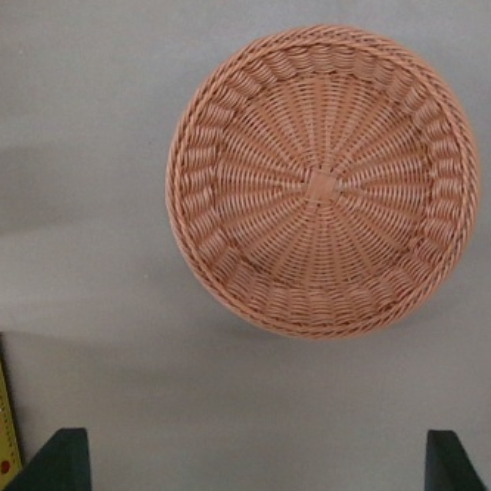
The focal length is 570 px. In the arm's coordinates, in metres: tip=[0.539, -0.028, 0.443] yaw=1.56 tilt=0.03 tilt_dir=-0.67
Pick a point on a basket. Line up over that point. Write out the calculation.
Basket: pixel (322, 173)
Spot straight below the gripper: (298, 227)
Gap right in the picture: about 0.024 m
Gap up in the picture: about 0.054 m
Picture right, in the arm's axes = (cos(yaw), sin(yaw)) = (cos(1.56), sin(1.56)) = (0.011, 1.000)
Picture up, in the arm's axes = (-sin(yaw), cos(yaw)) = (-1.000, 0.011)
Move = gap right * picture right + gap up * picture up = 0.024 * (0.011, 1.000) + 0.054 * (-1.000, 0.011) = (-0.054, 0.025) m
Goal = tip + move = (0.539, -0.028) + (-0.054, 0.025) = (0.485, -0.003) m
Distance to move = sqrt((-0.054)^2 + 0.025^2) = 0.060 m
Lined up before moving (within 0.02 m)? 0.060 >= 0.02, so no
